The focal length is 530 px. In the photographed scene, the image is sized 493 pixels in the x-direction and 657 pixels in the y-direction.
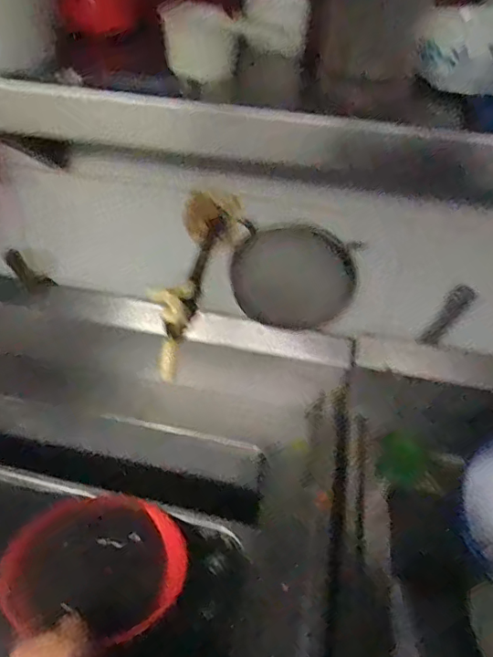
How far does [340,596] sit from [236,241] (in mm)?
513

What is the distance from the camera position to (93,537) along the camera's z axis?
697 millimetres

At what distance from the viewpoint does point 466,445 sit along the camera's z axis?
0.829 metres

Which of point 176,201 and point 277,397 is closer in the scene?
point 176,201

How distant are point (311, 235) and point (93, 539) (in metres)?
0.512

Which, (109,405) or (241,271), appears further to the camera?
(109,405)

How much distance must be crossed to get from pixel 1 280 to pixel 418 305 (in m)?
0.681

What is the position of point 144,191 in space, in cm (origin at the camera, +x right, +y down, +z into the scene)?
(-15.1, -20.3, 77.7)

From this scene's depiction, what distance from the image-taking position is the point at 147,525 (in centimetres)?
71.9

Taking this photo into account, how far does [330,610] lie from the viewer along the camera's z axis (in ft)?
2.244

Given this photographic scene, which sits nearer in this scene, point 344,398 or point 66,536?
point 66,536

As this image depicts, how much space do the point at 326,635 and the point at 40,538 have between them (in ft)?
1.266

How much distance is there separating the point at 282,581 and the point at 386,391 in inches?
13.71

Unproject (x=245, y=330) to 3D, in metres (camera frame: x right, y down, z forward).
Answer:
(-0.002, 0.004, 0.859)

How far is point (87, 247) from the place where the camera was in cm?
84.5

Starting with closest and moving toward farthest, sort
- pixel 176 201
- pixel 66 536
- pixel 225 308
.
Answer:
pixel 66 536
pixel 176 201
pixel 225 308

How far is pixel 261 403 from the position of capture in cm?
88.4

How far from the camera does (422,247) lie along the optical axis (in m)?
0.752

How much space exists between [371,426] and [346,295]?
24.9cm

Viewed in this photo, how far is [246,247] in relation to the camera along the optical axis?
79.6cm

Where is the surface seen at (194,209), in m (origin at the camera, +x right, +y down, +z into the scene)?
(-0.077, -0.174, 0.770)

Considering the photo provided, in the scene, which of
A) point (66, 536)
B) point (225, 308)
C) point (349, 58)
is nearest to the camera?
point (349, 58)

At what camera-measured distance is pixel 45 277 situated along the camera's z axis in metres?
0.872
